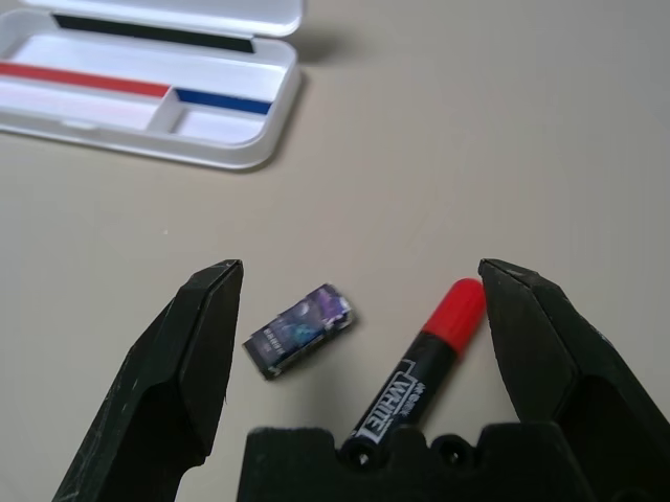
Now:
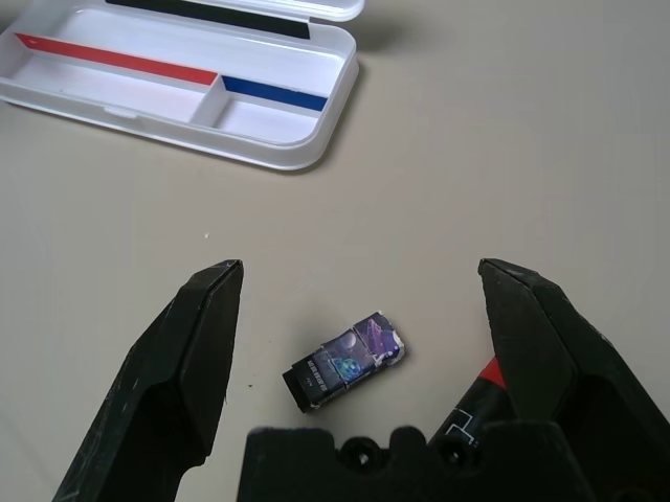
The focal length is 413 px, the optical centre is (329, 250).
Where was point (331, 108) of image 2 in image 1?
[276, 111]
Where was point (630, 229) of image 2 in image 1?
[542, 198]
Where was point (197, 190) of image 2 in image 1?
[156, 192]
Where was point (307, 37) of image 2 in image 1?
[252, 51]
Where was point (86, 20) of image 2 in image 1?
[41, 45]
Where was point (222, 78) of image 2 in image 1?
[176, 91]
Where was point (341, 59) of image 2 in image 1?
[284, 68]
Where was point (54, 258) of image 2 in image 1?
[19, 262]
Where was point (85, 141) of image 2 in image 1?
[45, 154]
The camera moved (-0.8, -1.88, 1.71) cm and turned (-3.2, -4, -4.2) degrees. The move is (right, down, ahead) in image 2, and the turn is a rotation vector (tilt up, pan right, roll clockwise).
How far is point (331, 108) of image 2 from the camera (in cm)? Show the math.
Same point in image 1: (276, 111)
Lens distortion: small
Corrected for the turn = (276, 111) rotated by (3.2, 4, 4.2) degrees = (316, 83)
Disparity in y = 83 - 108 = -25 px
Pixels from centre = 83 - 250 = -167 px
Depth = (focal length * move down - pixels from centre * move ahead) / disparity = (413 * (-1.88) - (-167) * 1.71) / (-25) = (-776.44 - (-285.57)) / (-25) = -490.87 / (-25) = 19.6 cm
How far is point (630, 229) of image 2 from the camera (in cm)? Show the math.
Same point in image 1: (542, 198)
Lens distortion: small
Corrected for the turn = (542, 198) rotated by (3.2, 4, 4.2) degrees = (586, 189)
Disparity in x = 586 - 630 = -44 px
Pixels from centre = 586 - 329 = 257 px
Depth = (focal length * move right - pixels from centre * move ahead) / disparity = (413 * (-0.8) - 257 * 1.71) / (-44) = (-330.4 - 439.47) / (-44) = -769.87 / (-44) = 17.5 cm
